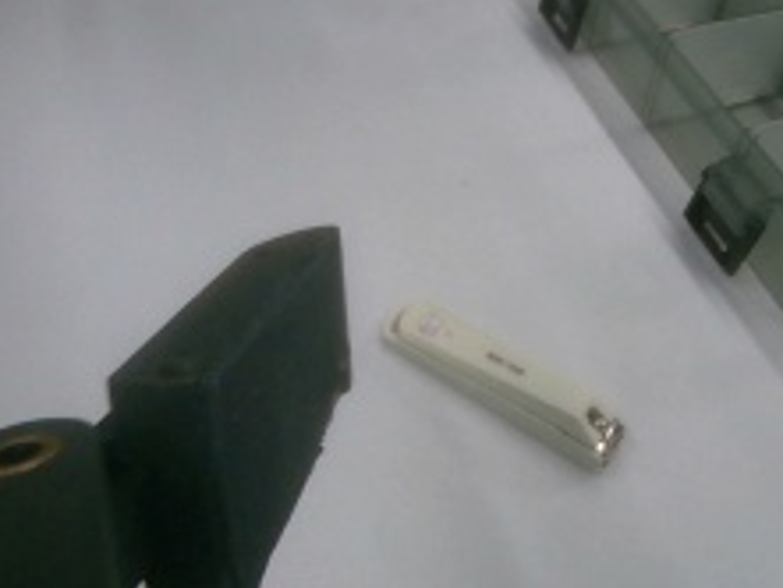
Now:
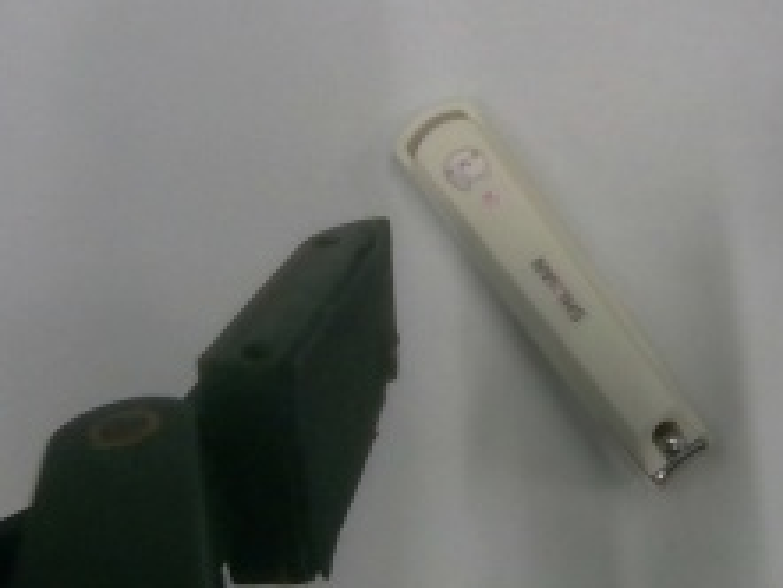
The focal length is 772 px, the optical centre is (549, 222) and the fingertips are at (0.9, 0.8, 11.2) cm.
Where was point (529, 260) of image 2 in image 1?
[483, 354]
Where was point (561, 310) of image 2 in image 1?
[509, 372]
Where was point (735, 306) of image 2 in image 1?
[608, 362]
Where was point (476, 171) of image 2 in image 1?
[437, 323]
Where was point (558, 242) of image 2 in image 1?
[497, 345]
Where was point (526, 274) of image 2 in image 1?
[482, 361]
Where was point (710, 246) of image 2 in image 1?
[581, 336]
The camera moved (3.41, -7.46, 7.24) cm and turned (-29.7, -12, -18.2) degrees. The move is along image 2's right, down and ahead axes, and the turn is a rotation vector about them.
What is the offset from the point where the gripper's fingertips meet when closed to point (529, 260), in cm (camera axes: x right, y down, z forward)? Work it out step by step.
In image 1: (483, 354)
Lens distortion: small
Without the rotation = (483, 354) rotated by (29.7, 12, 18.2) degrees = (674, -56)
Parallax in y = -56 − 260 = -316 px
Pixels from centre = -56 − 222 = -278 px
Depth = (focal length × move down − pixels from centre × move ahead) ÷ parallax = (772 × (-7.46) − (-278) × 7.24) ÷ (-316) = (-5759.12 − (-2012.72)) ÷ (-316) = -3746.4 ÷ (-316) = 11.9 cm
Right of the camera = (x − centre x) × depth ÷ focal length = (529 − 549) × 11.9 ÷ 772 = -0.3 cm
Down from the camera = (y − centre y) × depth ÷ focal length = (260 − 222) × 11.9 ÷ 772 = 0.6 cm
From the fingertips = (right, down, depth) − fingertips = (-0.3, 0.6, 11.9) − (0.9, 0.8, 11.2) = (-1.2, -0.2, 0.7) cm
Between the fingers? maybe
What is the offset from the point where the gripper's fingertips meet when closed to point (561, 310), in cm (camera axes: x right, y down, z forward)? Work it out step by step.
In image 1: (509, 372)
Lens distortion: small
Without the rotation = (509, 372) rotated by (29.7, 12, 18.2) degrees = (694, -28)
Parallax in y = -28 − 310 = -338 px
Pixels from centre = -28 − 222 = -250 px
Depth = (focal length × move down − pixels from centre × move ahead) ÷ parallax = (772 × (-7.46) − (-250) × 7.24) ÷ (-338) = (-5759.12 − (-1810)) ÷ (-338) = -3949.12 ÷ (-338) = 11.7 cm
Right of the camera = (x − centre x) × depth ÷ focal length = (561 − 549) × 11.7 ÷ 772 = 0.2 cm
Down from the camera = (y − centre y) × depth ÷ focal length = (310 − 222) × 11.7 ÷ 772 = 1.3 cm
From the fingertips = (right, down, depth) − fingertips = (0.2, 1.3, 11.7) − (0.9, 0.8, 11.2) = (-0.7, 0.5, 0.5) cm
Between the fingers? yes
